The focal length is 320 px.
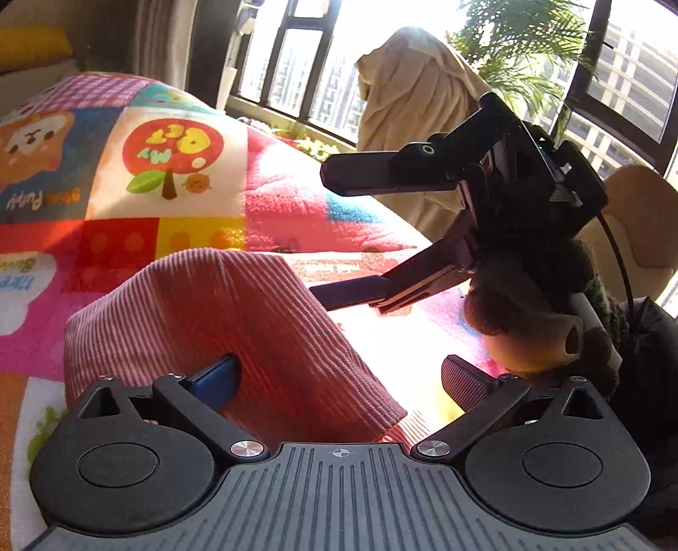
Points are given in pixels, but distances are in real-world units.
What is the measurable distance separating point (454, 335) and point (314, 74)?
9.197 feet

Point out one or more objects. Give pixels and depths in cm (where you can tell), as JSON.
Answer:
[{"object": "beige cloth", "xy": [415, 106], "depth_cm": 77.7}, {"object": "patchwork blanket", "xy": [170, 140], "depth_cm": 32.9}, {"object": "tan armchair", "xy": [636, 237]}, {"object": "pink ribbed garment", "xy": [237, 322]}]

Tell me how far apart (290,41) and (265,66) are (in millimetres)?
419

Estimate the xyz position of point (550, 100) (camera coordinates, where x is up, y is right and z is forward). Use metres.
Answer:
(0.990, 1.165, 1.239)

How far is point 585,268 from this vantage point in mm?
133

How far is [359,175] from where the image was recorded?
11.6 cm

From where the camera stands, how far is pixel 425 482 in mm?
50

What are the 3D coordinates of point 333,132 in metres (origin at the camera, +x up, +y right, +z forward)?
(1.298, -0.042, 2.574)

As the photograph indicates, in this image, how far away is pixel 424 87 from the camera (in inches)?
29.29

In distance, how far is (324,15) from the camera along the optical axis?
2.01 metres

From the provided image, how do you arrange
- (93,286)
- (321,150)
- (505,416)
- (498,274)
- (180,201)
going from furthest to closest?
1. (321,150)
2. (180,201)
3. (93,286)
4. (498,274)
5. (505,416)

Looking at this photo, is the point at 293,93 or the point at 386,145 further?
the point at 293,93

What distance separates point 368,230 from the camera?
14.78 inches

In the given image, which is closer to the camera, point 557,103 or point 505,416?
point 505,416

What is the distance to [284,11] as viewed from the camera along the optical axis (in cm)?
218.6

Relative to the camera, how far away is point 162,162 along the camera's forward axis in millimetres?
314

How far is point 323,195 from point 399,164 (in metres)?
0.26

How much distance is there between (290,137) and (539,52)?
2.23 meters
